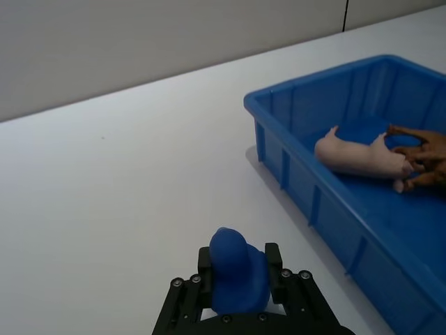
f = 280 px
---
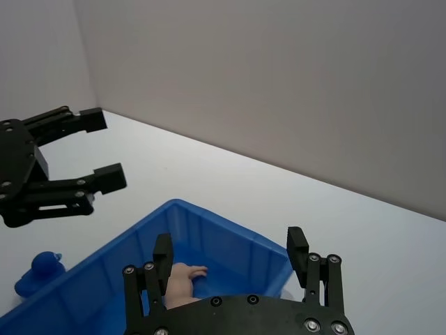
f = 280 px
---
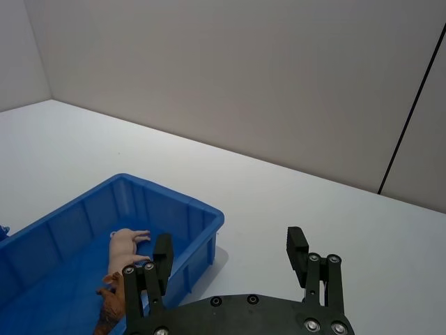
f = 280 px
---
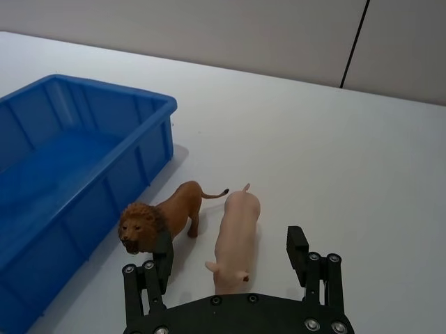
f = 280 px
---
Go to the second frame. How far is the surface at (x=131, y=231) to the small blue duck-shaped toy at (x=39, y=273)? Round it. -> 0.12 m
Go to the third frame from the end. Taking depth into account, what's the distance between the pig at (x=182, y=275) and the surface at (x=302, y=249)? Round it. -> 0.19 m
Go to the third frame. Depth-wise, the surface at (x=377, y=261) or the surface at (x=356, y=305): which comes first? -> the surface at (x=356, y=305)
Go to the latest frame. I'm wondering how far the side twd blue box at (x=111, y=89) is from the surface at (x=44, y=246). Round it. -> 0.19 m
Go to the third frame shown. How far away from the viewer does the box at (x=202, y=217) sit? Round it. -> 0.34 m
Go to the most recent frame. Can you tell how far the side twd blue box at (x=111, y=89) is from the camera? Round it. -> 0.31 m
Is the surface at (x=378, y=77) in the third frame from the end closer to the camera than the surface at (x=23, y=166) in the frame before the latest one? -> yes
